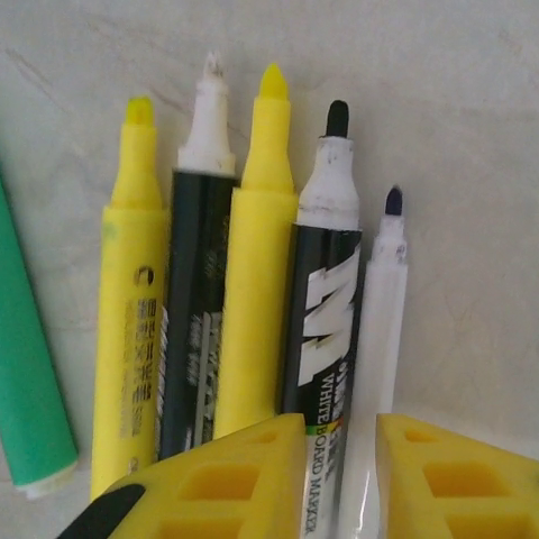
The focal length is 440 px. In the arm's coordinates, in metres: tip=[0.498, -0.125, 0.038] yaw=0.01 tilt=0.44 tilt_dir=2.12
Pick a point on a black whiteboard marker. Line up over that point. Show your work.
Black whiteboard marker: at (321, 303)
Going straight down, the gripper lands at: (344, 430)
Error right in the image ≈ -0.004 m
Error up in the image ≈ 0.028 m
Image right, in the arm's axes = (cos(yaw), sin(yaw)) = (cos(0.01), sin(0.01)) = (1.000, 0.010)
Image up, in the arm's axes = (-sin(yaw), cos(yaw)) = (-0.010, 1.000)
Move = error right × image right + error up × image up = -0.004 × (1.000, 0.010) + 0.028 × (-0.010, 1.000) = (-0.004, 0.028) m
Goal = tip + move = (0.498, -0.125) + (-0.004, 0.028) = (0.494, -0.097) m
Length of the move = √((-0.004)² + 0.028²) = 0.028 m
Already lined up (within 0.02 m)? 0.028 ≥ 0.02, so no
